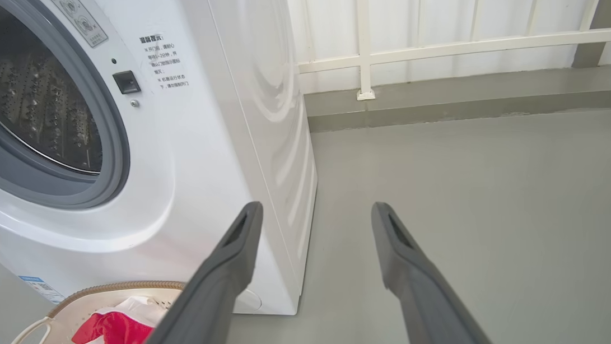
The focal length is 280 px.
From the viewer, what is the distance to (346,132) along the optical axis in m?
1.098

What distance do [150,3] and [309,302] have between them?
1.805ft

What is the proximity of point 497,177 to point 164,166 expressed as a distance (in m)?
0.817

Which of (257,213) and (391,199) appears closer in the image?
(257,213)

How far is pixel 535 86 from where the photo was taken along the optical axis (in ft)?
3.295

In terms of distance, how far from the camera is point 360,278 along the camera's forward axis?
58.3cm

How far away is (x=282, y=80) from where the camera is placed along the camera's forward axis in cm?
52.3

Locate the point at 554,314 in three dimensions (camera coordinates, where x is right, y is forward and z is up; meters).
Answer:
(0.429, 0.452, -0.245)

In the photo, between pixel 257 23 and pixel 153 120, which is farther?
pixel 257 23

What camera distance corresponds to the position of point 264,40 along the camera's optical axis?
43.1 cm

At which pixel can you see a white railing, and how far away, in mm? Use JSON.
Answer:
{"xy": [454, 49], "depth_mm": 1020}

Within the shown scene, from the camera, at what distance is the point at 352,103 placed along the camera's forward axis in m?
1.122

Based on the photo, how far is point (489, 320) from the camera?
1.532 feet

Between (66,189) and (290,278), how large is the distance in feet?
1.319

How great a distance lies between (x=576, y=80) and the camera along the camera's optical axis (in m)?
0.981

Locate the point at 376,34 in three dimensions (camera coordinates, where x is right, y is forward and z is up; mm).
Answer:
(286, 1072, 551)

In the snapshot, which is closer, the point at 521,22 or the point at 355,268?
the point at 355,268

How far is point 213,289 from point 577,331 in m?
0.630
